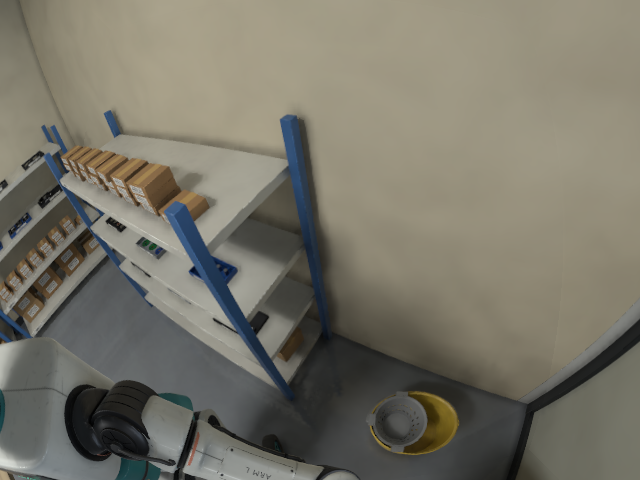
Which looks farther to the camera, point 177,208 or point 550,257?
point 550,257

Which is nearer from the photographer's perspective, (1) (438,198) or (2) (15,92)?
(1) (438,198)

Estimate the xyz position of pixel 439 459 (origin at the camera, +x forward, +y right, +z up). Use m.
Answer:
(1.128, 0.563, -1.035)

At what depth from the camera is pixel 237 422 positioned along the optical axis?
136.5 centimetres

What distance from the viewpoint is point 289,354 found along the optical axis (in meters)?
1.46

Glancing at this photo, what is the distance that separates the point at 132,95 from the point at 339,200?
42.30 inches

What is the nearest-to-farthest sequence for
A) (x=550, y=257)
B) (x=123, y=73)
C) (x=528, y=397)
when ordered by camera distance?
(x=550, y=257) < (x=123, y=73) < (x=528, y=397)

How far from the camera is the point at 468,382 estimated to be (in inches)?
53.05

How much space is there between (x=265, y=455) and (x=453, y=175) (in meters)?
0.69

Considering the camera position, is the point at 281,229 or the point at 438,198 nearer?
the point at 438,198

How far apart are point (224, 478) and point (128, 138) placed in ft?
5.01

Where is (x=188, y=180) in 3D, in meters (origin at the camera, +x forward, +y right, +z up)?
(0.898, -0.412, 0.186)

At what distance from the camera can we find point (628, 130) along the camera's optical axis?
14.52 inches

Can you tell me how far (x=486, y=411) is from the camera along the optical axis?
4.090 ft

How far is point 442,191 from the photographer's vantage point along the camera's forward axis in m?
0.74

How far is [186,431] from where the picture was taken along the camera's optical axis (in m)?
0.31

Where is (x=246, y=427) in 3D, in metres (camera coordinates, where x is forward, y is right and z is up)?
(1.344, -0.373, -0.952)

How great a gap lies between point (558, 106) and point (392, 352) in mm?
1366

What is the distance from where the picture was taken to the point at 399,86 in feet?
2.00

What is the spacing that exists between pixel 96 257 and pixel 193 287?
6.134 ft

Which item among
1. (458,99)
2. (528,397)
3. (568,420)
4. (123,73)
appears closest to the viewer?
(458,99)

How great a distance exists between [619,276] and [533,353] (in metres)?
0.52

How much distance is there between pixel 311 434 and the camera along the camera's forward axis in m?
1.30
